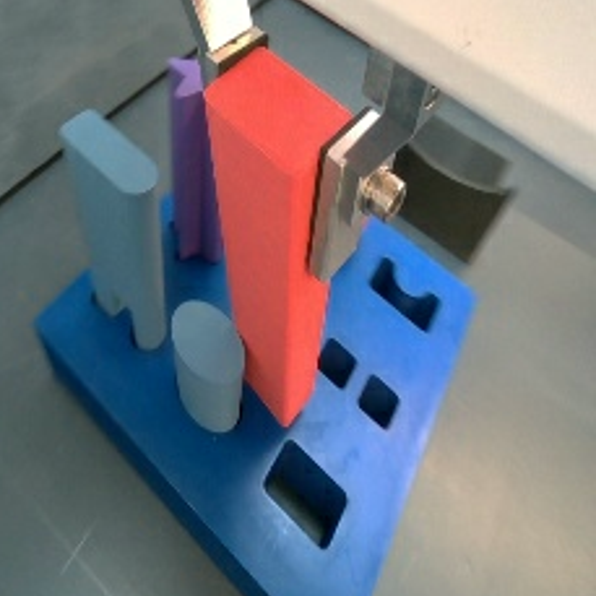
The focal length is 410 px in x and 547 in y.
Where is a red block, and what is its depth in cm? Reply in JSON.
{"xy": [269, 123], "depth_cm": 11.7}
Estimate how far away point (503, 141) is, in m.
0.519
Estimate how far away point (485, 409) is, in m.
0.330
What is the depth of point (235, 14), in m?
0.127
